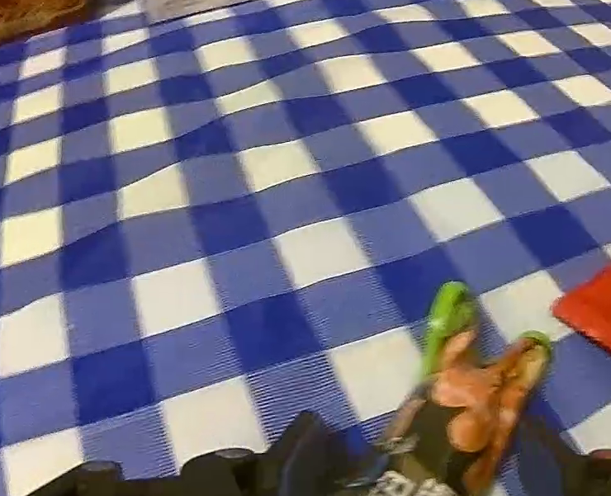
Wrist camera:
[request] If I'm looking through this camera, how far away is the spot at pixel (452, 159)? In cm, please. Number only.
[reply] 25.1
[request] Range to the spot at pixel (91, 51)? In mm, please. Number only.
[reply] 349
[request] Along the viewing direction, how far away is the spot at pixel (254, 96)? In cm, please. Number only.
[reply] 29.6
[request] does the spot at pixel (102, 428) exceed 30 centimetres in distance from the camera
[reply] nope
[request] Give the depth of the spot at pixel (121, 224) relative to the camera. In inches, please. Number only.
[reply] 9.3
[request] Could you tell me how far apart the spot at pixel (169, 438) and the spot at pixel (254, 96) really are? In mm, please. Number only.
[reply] 180
